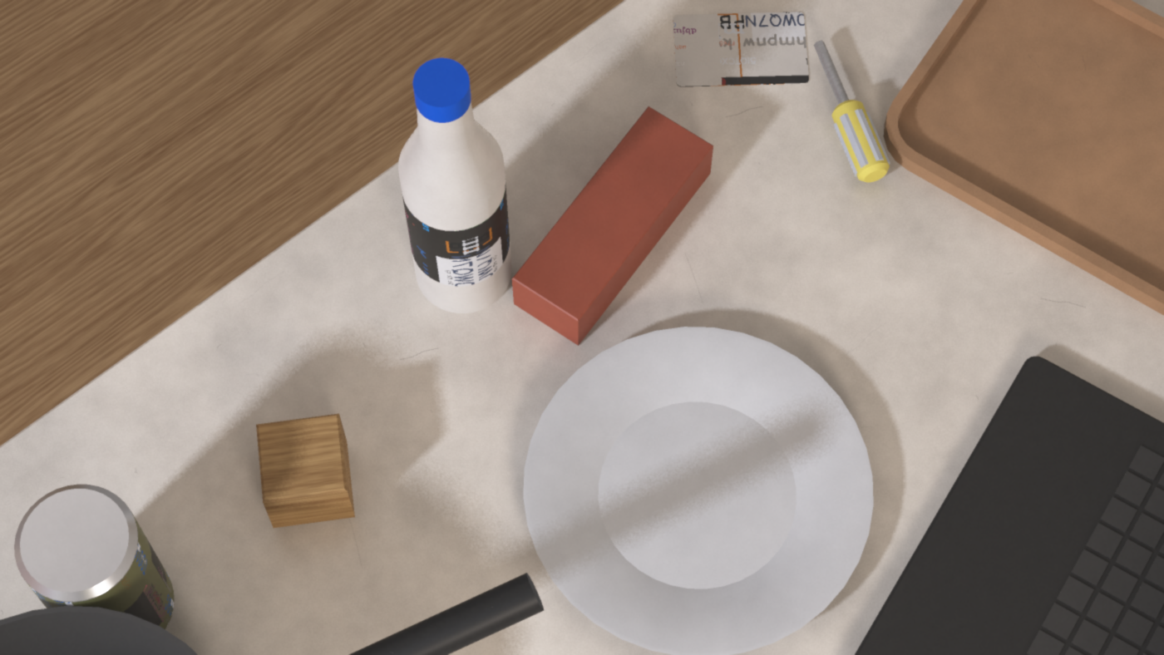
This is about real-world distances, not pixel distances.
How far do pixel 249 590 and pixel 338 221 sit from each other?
0.245 metres

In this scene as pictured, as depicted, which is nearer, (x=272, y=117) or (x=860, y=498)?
(x=860, y=498)

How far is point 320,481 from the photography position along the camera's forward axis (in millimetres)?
1264

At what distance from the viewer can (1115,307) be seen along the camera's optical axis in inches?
53.56

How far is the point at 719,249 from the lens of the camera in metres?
1.377

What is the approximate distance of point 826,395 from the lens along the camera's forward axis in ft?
4.332

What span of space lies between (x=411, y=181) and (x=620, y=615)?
0.277m

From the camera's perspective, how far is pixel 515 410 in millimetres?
1334

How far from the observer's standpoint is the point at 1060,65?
1.427m

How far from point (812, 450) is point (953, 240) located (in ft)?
0.567

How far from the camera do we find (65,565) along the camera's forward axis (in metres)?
1.167

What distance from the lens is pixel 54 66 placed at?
224.2 centimetres

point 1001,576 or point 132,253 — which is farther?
point 132,253

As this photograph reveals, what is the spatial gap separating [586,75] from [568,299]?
182 millimetres

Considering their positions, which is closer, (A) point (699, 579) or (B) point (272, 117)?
(A) point (699, 579)

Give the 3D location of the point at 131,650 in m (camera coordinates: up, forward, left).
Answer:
(-0.179, 1.220, 0.250)

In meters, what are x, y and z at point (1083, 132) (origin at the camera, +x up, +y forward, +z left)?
(0.125, 1.407, -0.321)

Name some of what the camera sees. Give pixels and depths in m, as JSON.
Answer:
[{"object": "block", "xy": [612, 225], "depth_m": 1.341}, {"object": "screwdriver", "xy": [854, 127], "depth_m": 1.388}]
